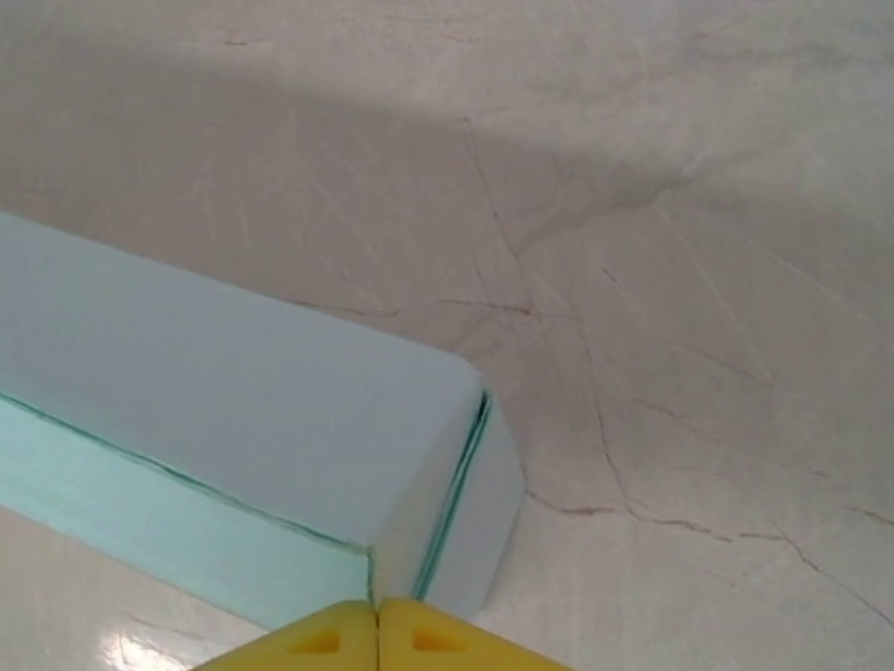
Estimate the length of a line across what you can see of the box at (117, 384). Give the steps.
Real size ≈ 4.7 cm
Endpoints: (70, 534), (156, 262)
Size in the image = √((156 - 70)² + (534 - 262)²) = 285 px
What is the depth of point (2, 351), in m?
0.113
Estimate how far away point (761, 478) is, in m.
0.185
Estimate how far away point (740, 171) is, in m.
0.195
